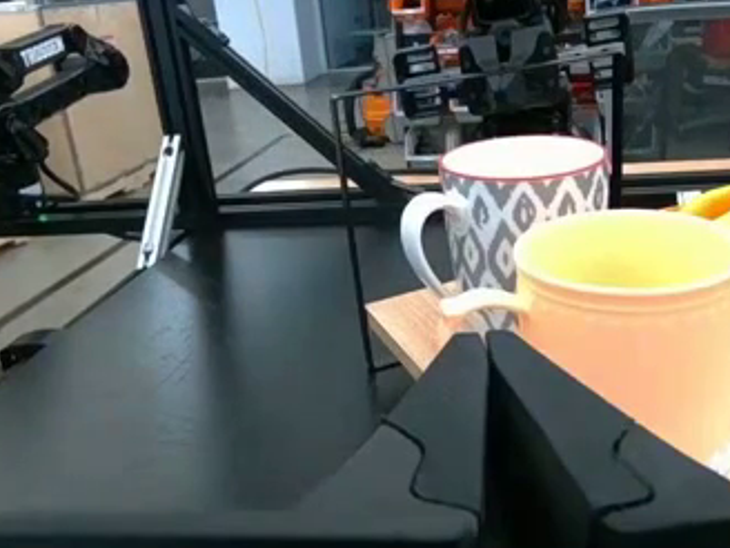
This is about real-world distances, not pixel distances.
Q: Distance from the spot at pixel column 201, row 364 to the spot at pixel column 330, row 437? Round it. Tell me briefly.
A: Around 14 cm.
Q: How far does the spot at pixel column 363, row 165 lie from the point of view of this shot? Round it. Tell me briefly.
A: Looks like 75 cm.
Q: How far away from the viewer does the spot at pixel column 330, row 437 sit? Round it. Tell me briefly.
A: 42 cm, roughly.
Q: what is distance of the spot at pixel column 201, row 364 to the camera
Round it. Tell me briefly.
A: It's roughly 52 cm from the lens.
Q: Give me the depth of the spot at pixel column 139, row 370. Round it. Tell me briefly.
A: I'd estimate 52 cm.
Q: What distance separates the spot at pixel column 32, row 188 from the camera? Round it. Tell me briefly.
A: 87 cm or so.
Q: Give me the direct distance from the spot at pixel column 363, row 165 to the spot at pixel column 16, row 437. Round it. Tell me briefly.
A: About 42 cm, straight-line.
